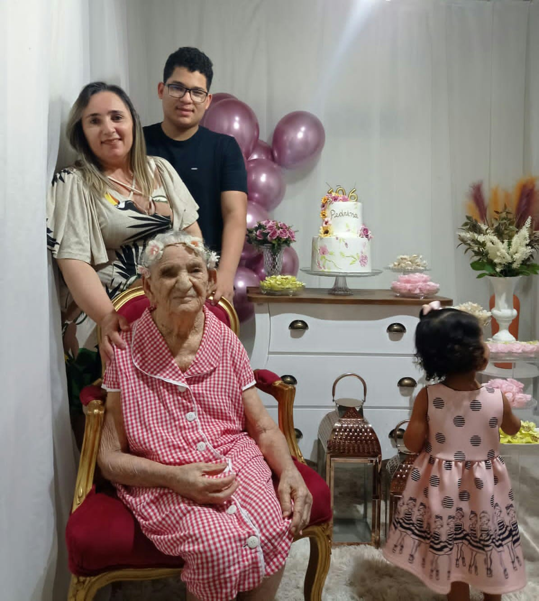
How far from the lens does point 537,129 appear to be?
3799 mm

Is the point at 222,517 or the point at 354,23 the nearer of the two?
the point at 222,517

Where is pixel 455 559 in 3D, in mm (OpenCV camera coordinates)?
(621, 864, 1836)

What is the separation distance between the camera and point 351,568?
2.28 m

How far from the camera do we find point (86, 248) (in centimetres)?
208

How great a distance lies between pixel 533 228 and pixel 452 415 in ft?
7.11

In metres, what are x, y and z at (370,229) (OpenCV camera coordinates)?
(0.72, -0.51, 3.92)

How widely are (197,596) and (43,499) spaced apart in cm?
65

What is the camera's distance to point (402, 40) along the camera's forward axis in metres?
3.82

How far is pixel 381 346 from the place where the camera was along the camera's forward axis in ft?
9.55

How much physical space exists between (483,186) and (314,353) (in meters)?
1.94

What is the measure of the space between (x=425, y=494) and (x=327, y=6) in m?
3.31

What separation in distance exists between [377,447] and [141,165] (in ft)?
5.24

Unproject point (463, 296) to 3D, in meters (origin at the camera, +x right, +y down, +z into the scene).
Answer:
(1.40, -0.03, 3.97)

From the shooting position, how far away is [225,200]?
2691mm

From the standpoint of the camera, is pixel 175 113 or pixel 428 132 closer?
pixel 175 113

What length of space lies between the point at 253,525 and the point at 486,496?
2.63ft

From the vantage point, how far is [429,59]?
384 cm

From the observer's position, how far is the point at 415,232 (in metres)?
3.94

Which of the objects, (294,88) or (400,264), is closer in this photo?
(400,264)

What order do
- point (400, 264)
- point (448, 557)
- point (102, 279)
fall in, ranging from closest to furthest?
point (448, 557) → point (102, 279) → point (400, 264)

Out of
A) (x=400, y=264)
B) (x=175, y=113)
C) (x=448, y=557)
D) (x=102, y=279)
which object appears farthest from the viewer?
(x=400, y=264)

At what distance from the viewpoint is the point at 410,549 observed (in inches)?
74.1
